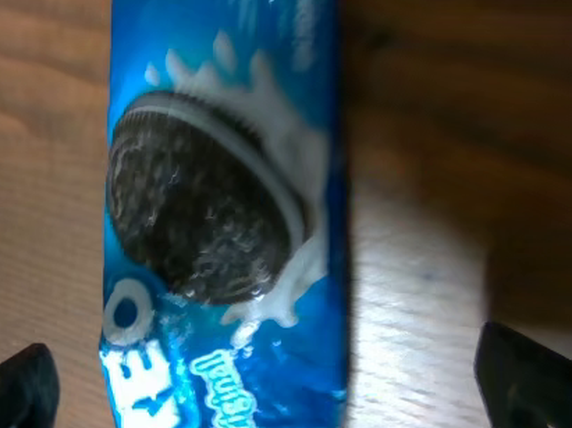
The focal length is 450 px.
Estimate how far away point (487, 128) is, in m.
0.095
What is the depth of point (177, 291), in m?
0.097
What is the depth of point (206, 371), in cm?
10.1
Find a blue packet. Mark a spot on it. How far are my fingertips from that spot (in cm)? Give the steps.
Where the fingertips would meet: pixel (252, 373), depth ≈ 9.5 cm
Blue packet: pixel (224, 336), depth ≈ 9.8 cm
Forward = object depth - fingertip depth = 9.8 - 9.5 = 0.3 cm
Right of the fingertips ≈ -0.6 cm
Down from the fingertips ≈ -0.7 cm
Distance = √(forward² + right² + down²) = √(0.3² + (-0.6)² + (-0.7)²) = 1.0 cm
